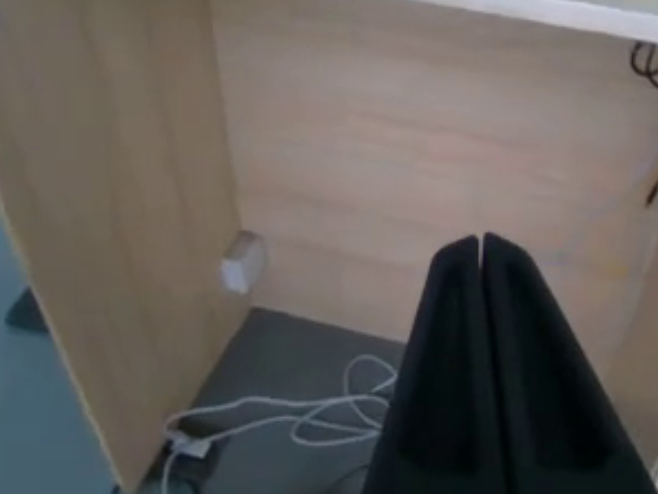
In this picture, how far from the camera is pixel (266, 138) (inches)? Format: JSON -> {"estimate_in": 50.1}
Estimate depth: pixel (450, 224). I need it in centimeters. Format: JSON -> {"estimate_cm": 124.4}
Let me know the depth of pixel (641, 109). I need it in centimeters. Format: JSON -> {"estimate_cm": 99.4}
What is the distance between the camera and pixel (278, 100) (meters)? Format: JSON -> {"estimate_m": 1.217}
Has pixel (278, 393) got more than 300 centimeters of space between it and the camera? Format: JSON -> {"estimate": false}
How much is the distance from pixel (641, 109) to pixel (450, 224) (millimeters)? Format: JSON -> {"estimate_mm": 369}
